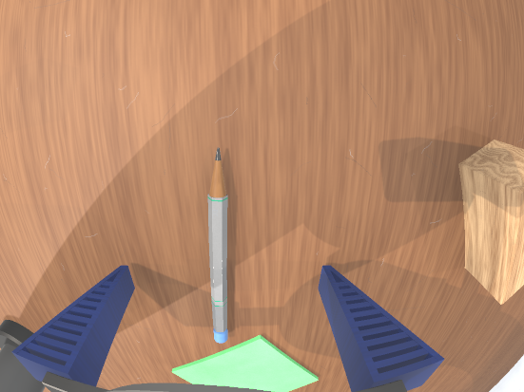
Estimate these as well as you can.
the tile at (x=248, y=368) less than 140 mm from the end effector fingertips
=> yes
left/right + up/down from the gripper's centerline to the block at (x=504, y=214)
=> right 135 mm / up 48 mm
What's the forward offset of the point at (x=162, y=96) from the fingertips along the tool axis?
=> 5 mm
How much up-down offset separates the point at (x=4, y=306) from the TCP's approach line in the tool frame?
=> down 63 mm
